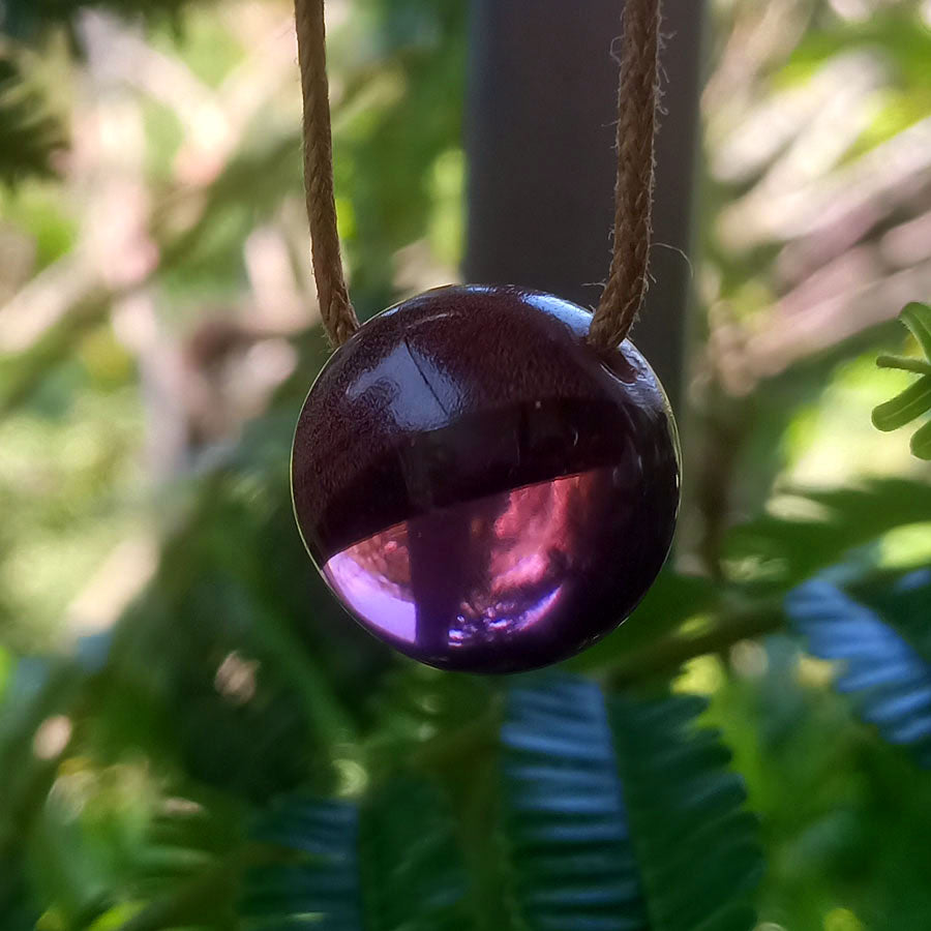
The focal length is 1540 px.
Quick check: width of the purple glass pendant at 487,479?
Probably around 0.025 metres.
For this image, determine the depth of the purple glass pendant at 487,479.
Close to 0.097 metres.
